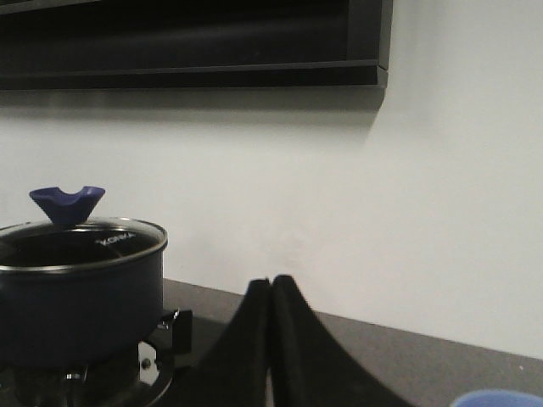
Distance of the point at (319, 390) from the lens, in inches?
Maybe 2.4 in.
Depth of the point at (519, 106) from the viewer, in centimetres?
Roughly 46.1 cm from the viewpoint.
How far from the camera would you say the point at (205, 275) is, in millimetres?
Roughly 674 mm.
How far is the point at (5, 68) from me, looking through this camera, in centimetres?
72.2 cm or so.
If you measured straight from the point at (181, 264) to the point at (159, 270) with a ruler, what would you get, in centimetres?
Looks like 30.2 cm.
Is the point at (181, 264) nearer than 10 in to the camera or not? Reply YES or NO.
NO
